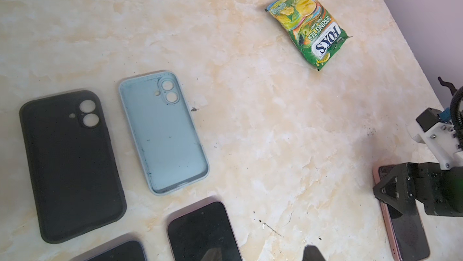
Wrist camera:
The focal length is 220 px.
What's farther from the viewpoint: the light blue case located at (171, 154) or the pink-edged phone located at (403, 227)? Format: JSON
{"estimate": "pink-edged phone"}
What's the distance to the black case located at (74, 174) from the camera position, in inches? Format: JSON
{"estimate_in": 9.4}
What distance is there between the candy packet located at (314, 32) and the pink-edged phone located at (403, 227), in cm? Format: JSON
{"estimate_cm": 35.9}
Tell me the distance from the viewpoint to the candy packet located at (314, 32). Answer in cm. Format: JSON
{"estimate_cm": 42.0}
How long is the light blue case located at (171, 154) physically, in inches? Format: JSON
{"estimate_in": 6.0}
